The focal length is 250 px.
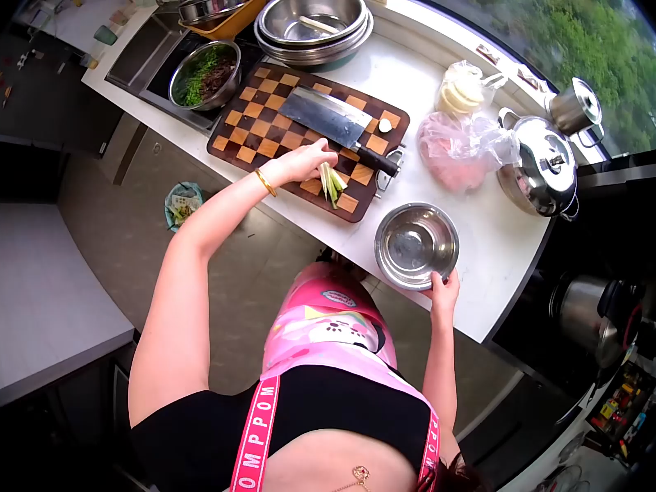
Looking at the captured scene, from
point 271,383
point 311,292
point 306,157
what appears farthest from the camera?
point 311,292

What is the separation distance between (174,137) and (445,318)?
0.825m

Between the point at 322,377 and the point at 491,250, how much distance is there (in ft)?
1.672

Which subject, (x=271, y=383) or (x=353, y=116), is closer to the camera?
(x=271, y=383)

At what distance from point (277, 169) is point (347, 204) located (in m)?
0.179

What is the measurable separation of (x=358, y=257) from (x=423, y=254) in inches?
5.91

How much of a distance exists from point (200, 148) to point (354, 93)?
42.7 cm

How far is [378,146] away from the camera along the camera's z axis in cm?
50.9

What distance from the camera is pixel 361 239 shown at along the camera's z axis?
563 millimetres

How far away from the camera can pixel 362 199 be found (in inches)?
20.90

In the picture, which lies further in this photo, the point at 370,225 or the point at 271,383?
the point at 370,225

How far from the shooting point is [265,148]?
0.535m

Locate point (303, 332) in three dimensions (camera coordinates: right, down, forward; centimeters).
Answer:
(-4.7, 16.8, 47.0)

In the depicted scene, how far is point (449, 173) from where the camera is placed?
0.493 meters

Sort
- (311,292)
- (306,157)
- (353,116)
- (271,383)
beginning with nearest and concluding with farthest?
(271,383)
(306,157)
(353,116)
(311,292)

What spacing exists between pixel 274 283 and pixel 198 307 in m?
1.109

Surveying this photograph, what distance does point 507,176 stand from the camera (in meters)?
0.450

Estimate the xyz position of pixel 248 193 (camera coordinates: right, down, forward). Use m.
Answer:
(-0.123, -0.081, 0.371)

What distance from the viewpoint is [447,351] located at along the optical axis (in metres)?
0.395

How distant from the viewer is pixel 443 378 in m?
0.375

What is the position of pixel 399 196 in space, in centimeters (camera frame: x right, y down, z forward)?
(16.2, -11.2, 55.0)

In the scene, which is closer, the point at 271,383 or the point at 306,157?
the point at 271,383

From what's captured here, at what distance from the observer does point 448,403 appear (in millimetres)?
347
